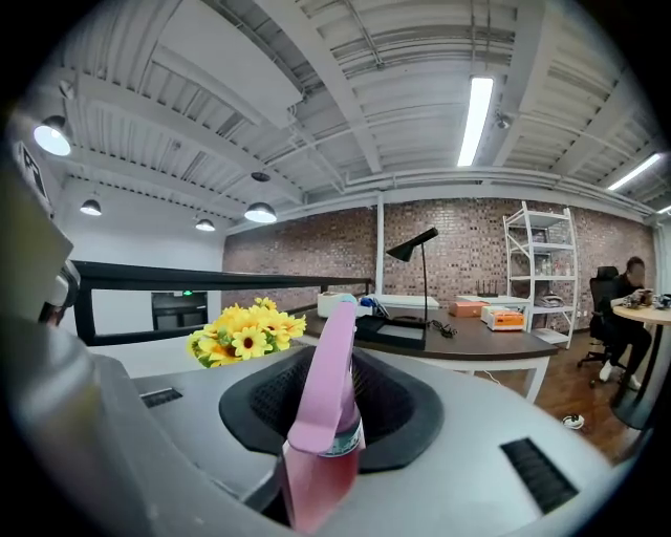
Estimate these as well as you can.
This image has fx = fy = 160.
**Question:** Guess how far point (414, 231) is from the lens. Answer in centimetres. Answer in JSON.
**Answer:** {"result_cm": 265.4}

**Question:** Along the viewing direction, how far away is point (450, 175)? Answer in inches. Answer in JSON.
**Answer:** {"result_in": 80.8}

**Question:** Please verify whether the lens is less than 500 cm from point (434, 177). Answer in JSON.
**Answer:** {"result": true}

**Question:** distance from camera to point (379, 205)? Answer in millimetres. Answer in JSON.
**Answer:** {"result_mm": 2845}

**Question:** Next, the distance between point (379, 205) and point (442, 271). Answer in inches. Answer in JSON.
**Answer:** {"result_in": 65.1}

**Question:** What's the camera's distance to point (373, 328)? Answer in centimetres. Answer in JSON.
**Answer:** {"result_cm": 65.2}

